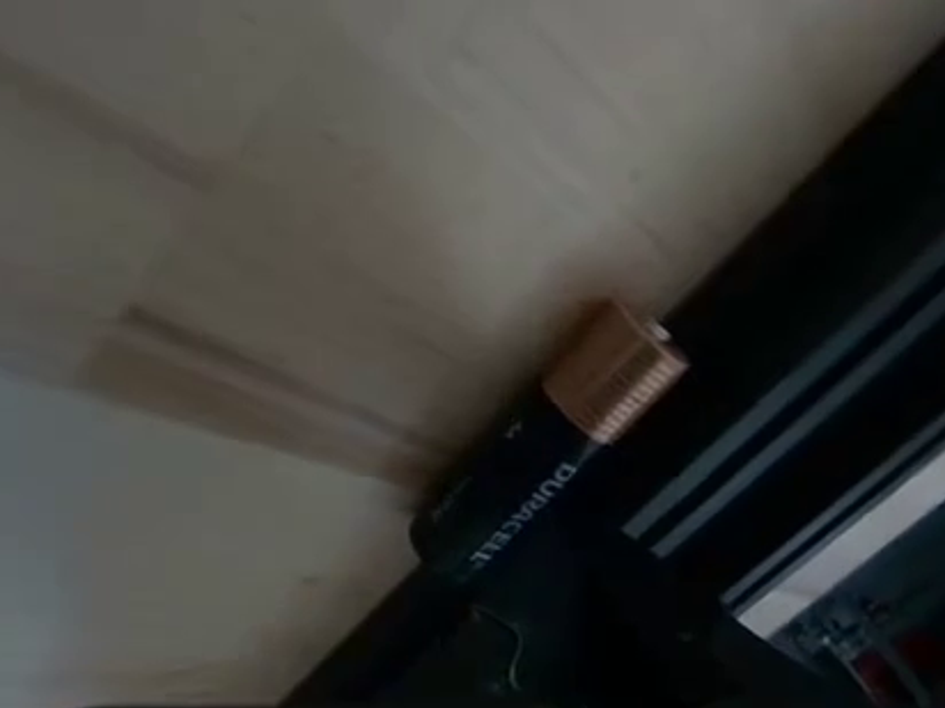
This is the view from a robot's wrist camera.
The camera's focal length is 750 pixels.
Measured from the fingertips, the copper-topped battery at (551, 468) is 1cm away.
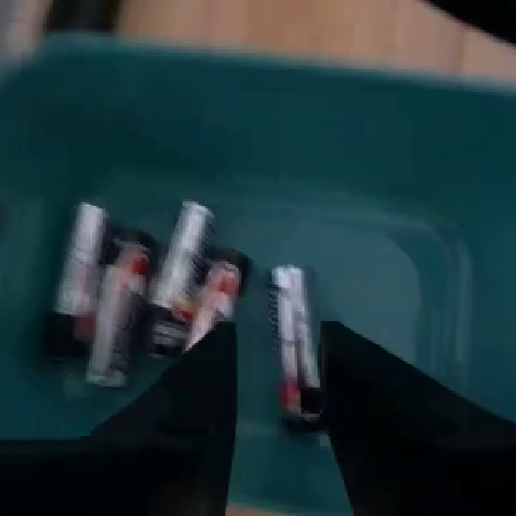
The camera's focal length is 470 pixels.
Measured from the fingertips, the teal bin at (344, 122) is 6cm away.
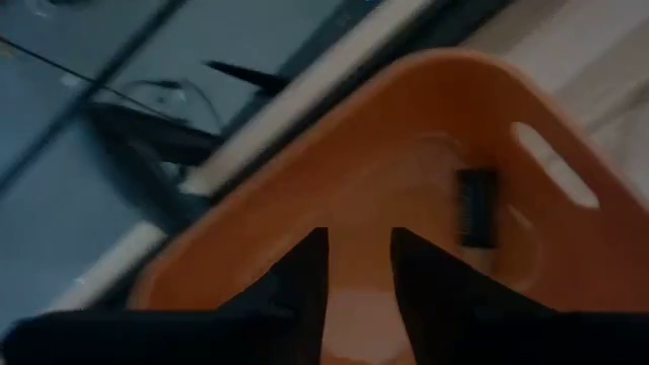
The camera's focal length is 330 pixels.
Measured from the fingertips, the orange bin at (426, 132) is 6cm away.
